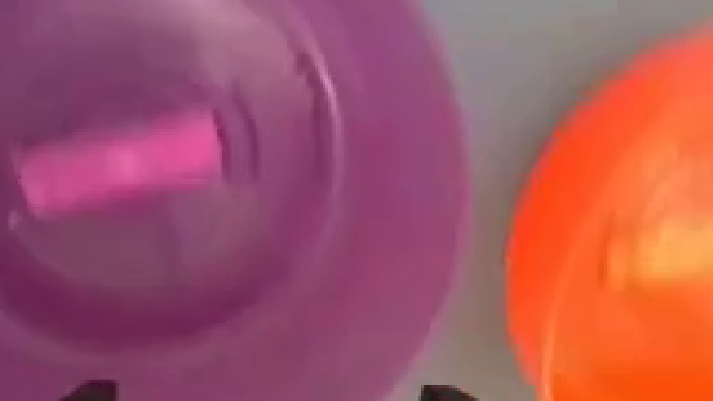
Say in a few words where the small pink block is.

in the purple bowl

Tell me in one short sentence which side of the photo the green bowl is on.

There is no green bowl; the bowl at the right side is orange.

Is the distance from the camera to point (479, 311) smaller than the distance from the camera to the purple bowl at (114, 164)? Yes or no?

No.

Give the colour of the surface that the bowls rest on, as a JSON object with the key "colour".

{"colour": "grey"}

